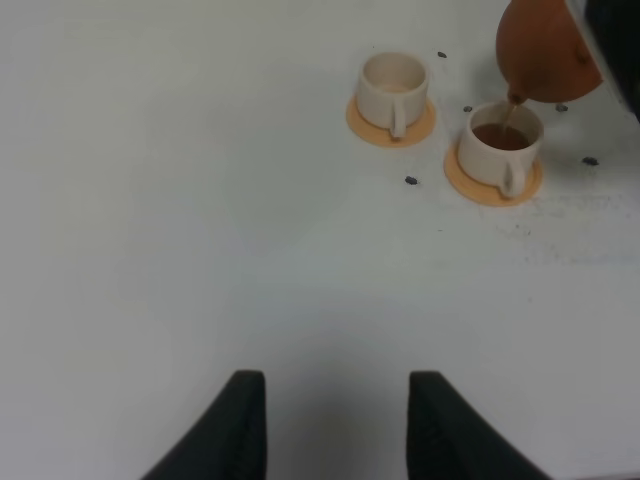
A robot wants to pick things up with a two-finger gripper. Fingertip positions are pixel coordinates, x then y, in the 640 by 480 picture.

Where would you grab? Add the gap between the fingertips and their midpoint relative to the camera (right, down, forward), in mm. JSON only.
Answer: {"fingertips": [[344, 90], [439, 97]], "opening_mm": 81, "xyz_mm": [62, -122, 522]}

